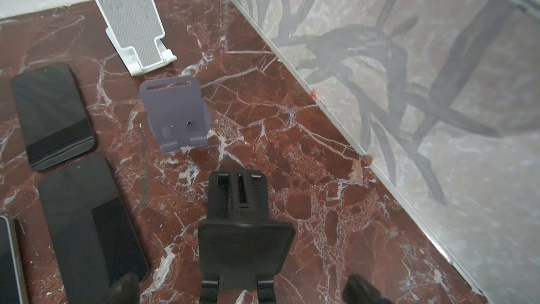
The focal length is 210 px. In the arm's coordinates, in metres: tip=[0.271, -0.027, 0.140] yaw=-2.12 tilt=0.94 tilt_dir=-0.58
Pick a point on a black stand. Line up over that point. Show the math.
Black stand: pixel (244, 244)
Spot straight below the gripper: (232, 281)
Gap right in the image: about 0.008 m
Gap up in the image: about 0.024 m
Image right, in the arm's axes = (cos(yaw), sin(yaw)) = (cos(-2.12), sin(-2.12)) = (-0.522, -0.853)
Image up, in the arm's axes = (-sin(yaw), cos(yaw)) = (0.853, -0.522)
Move = gap right * image right + gap up * image up = 0.008 * (-0.522, -0.853) + 0.024 * (0.853, -0.522) = (0.016, -0.019) m
Goal = tip + move = (0.271, -0.027) + (0.016, -0.019) = (0.287, -0.046) m
Length of the move = sqrt(0.016^2 + (-0.019)^2) = 0.025 m
Lined up before moving (within 0.02 m)? 0.025 >= 0.02, so no
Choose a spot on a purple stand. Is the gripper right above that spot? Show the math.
Purple stand: pixel (175, 115)
Spot straight below the gripper: (232, 281)
Gap right in the image: about -0.064 m
Gap up in the image: about 0.152 m
Image right, in the arm's axes = (cos(yaw), sin(yaw)) = (cos(-2.12), sin(-2.12)) = (-0.522, -0.853)
Image up, in the arm's axes = (-sin(yaw), cos(yaw)) = (0.853, -0.522)
Move = gap right * image right + gap up * image up = -0.064 * (-0.522, -0.853) + 0.152 * (0.853, -0.522) = (0.163, -0.025) m
Goal = tip + move = (0.271, -0.027) + (0.163, -0.025) = (0.434, -0.052) m
Length of the move = sqrt(0.163^2 + (-0.025)^2) = 0.165 m
Lined up (within 0.02 m)? 0.165 >= 0.02, so no
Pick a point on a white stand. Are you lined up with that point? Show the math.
White stand: pixel (137, 25)
Spot straight below the gripper: (232, 281)
Gap right in the image: about -0.129 m
Gap up in the image: about 0.282 m
Image right, in the arm's axes = (cos(yaw), sin(yaw)) = (cos(-2.12), sin(-2.12)) = (-0.522, -0.853)
Image up, in the arm's axes = (-sin(yaw), cos(yaw)) = (0.853, -0.522)
Move = gap right * image right + gap up * image up = -0.129 * (-0.522, -0.853) + 0.282 * (0.853, -0.522) = (0.308, -0.037) m
Goal = tip + move = (0.271, -0.027) + (0.308, -0.037) = (0.579, -0.064) m
Length of the move = sqrt(0.308^2 + (-0.037)^2) = 0.310 m
Lined up (within 0.02 m)? 0.310 >= 0.02, so no
